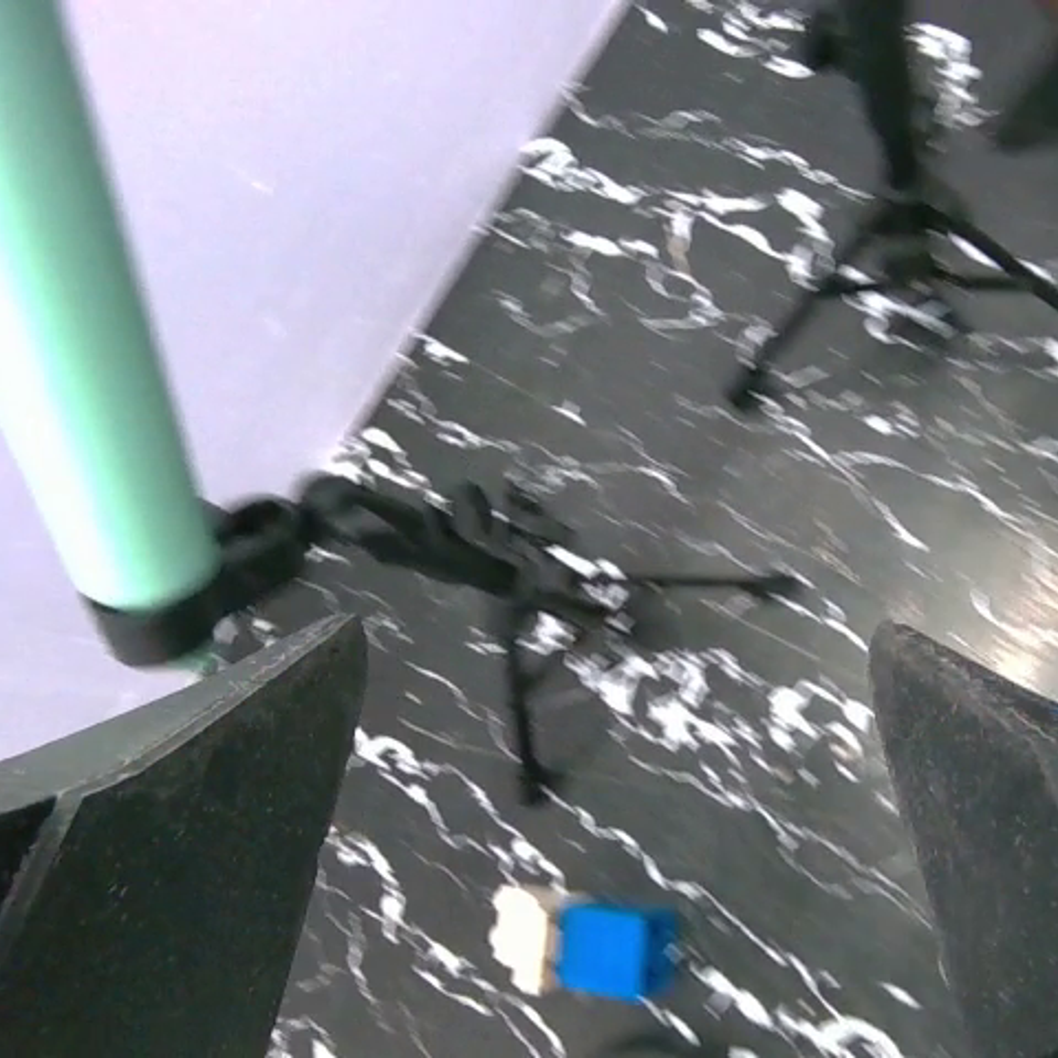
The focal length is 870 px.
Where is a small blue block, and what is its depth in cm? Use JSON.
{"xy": [616, 948], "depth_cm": 35.0}
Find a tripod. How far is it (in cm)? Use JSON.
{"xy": [860, 34], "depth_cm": 25.5}
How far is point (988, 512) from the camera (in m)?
0.367
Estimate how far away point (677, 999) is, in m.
0.367
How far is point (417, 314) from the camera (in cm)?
52.9
